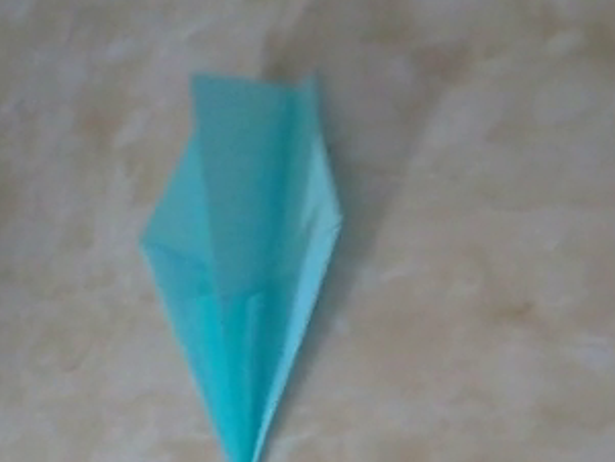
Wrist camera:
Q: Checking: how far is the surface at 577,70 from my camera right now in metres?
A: approximately 0.370 m
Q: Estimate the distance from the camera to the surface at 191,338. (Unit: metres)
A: approximately 0.381 m
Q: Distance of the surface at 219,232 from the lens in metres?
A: approximately 0.371 m
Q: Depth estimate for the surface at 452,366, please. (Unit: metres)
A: approximately 0.345 m
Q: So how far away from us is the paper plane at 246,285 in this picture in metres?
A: approximately 0.375 m
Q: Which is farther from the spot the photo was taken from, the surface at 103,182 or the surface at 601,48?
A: the surface at 103,182
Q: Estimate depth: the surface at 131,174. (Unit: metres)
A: approximately 0.458 m
